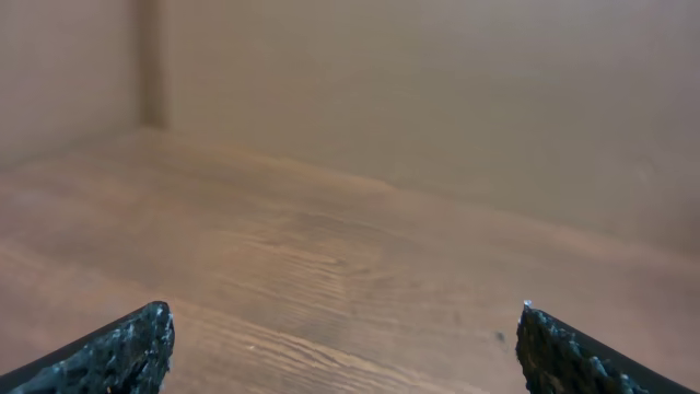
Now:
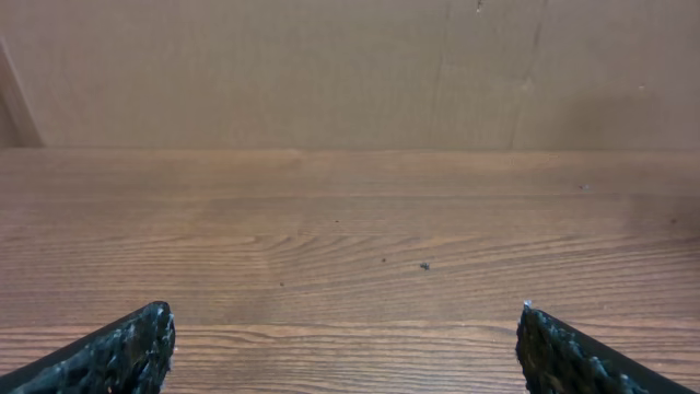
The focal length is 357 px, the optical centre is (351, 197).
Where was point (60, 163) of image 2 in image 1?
[179, 148]
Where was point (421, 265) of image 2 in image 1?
[496, 333]
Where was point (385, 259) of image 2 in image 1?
[459, 317]
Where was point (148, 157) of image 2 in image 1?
[250, 159]
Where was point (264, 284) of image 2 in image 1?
[338, 308]
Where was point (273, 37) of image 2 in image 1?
[390, 77]
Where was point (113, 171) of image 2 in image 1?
[219, 165]
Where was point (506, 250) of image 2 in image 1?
hidden
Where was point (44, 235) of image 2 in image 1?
[158, 209]
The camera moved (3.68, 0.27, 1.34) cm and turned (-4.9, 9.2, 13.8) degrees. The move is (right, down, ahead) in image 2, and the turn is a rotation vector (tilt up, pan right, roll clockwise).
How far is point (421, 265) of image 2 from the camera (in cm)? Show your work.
Match in image 1: (496, 333)
Lens distortion: small
Without the rotation = (496, 333) rotated by (4.9, -9.2, -13.8) degrees = (453, 264)
Shift in x = 453 - 421 = 32 px
Pixels from centre = 453 - 351 = 102 px
Depth = (focal length * move right - pixels from centre * move ahead) / shift = (357 * 3.68 - 102 * 1.34) / 32 = (1313.76 - 136.68) / 32 = 1177.08 / 32 = 36.8 cm
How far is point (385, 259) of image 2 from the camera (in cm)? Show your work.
Match in image 1: (459, 317)
Lens distortion: small
Without the rotation = (459, 317) rotated by (4.9, -9.2, -13.8) degrees = (418, 260)
Shift in x = 418 - 385 = 33 px
Pixels from centre = 418 - 351 = 67 px
Depth = (focal length * move right - pixels from centre * move ahead) / shift = (357 * 3.68 - 67 * 1.34) / 33 = (1313.76 - 89.78) / 33 = 1223.98 / 33 = 37.1 cm
